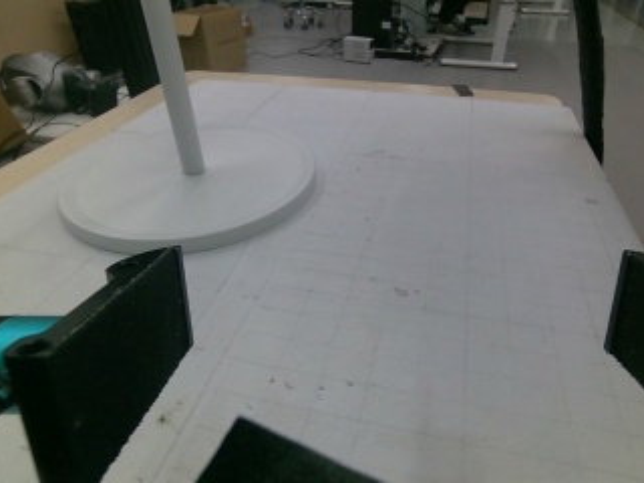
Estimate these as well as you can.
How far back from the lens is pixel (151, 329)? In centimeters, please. 8.3 cm
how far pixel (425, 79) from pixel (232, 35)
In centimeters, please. 127.7 cm
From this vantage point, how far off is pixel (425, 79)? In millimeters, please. 2916 mm
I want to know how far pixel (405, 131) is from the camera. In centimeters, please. 47.5 cm
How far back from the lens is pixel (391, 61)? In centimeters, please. 330.5 cm
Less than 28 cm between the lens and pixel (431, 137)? Nope
